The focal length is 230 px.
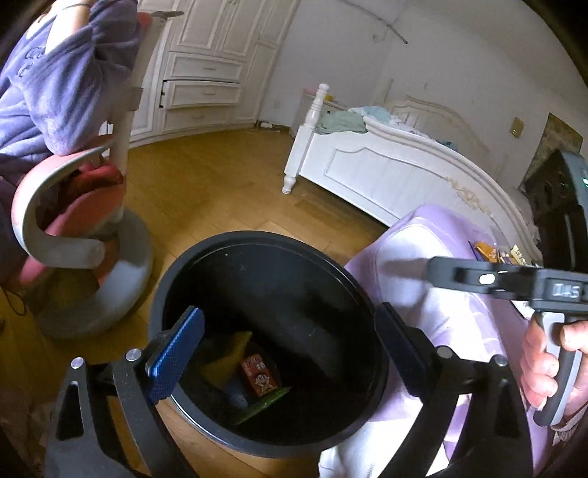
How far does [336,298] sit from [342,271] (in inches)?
1.75

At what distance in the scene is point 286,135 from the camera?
2.525 m

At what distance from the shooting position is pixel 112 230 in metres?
0.602

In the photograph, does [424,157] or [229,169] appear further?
[229,169]

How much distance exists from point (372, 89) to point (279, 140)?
62.75 inches

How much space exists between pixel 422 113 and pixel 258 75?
2111 millimetres

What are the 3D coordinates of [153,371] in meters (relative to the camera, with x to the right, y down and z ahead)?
(-0.049, 0.045, 0.062)

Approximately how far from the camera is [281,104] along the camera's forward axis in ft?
7.976

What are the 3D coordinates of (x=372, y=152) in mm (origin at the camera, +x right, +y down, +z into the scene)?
(440, -488, 1060)

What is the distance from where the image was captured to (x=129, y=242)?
24.23 inches

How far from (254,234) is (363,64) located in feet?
10.354

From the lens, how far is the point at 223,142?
182.1cm

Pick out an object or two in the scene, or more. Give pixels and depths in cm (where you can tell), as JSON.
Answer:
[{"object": "red printed packet", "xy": [259, 375], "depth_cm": 41.1}, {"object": "yellow wrapper", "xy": [230, 353], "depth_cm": 42.0}, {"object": "green wrapper", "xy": [265, 403]}, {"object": "wooden floor", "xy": [221, 191], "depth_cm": 122.2}, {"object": "black trash bin", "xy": [265, 257], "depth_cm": 34.4}]

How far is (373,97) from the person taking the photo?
246.1cm

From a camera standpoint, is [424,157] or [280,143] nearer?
[424,157]

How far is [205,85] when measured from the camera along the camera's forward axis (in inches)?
58.66

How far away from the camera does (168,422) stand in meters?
0.391

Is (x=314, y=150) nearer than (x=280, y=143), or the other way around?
(x=314, y=150)
